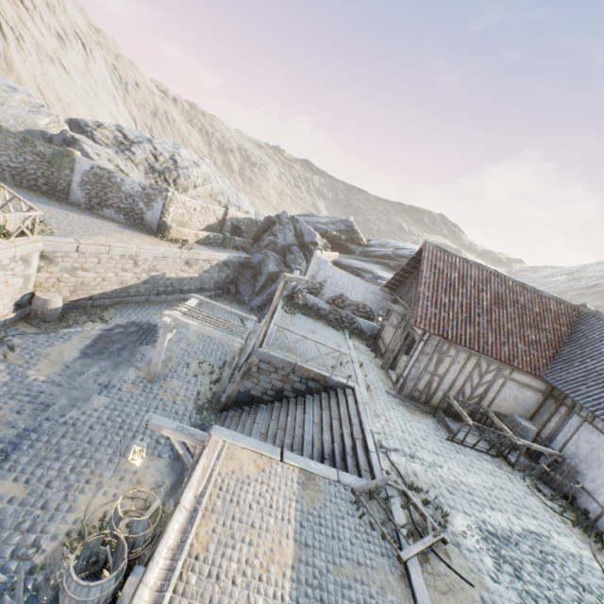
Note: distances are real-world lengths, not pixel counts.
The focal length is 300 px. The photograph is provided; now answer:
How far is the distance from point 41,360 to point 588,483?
19.0 m

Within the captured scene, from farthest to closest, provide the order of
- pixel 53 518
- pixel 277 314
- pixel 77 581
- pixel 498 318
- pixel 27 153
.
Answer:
pixel 27 153 > pixel 277 314 > pixel 498 318 > pixel 53 518 > pixel 77 581

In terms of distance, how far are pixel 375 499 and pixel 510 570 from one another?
3.06m

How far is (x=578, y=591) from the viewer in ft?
21.7

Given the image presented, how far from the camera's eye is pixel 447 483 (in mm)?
8266

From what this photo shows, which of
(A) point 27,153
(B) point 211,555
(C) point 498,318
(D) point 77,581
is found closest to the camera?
(B) point 211,555

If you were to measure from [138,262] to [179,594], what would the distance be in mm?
16059

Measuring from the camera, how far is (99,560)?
6.30 metres

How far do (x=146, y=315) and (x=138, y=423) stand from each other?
8201 mm

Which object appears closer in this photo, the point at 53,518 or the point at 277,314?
the point at 53,518

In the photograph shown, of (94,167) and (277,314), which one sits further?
(94,167)

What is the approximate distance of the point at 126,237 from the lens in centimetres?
1766

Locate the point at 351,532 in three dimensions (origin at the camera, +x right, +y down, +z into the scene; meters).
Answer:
(0.95, 4.44, 5.81)

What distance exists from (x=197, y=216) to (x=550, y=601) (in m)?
25.0

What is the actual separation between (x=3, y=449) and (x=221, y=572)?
742 cm

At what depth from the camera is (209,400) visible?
40.9 feet

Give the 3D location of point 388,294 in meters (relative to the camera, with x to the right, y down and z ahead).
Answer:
(4.94, -0.41, 17.28)

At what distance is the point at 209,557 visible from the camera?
4.52 meters

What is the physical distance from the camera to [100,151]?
73.3 ft

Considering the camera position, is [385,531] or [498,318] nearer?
[385,531]

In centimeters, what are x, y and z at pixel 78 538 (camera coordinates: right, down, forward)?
(-491, 520, 665)

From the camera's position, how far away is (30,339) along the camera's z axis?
1183 cm

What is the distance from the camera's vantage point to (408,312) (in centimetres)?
1334
